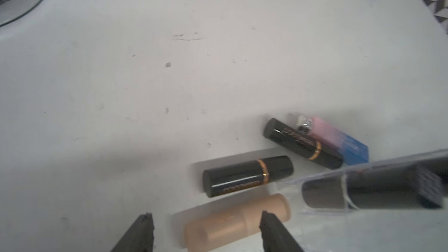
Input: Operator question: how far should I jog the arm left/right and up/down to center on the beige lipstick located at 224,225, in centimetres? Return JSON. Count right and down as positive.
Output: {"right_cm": 1.8, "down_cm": 5.2}
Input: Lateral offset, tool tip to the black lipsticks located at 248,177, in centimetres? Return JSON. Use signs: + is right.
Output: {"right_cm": 4.0}
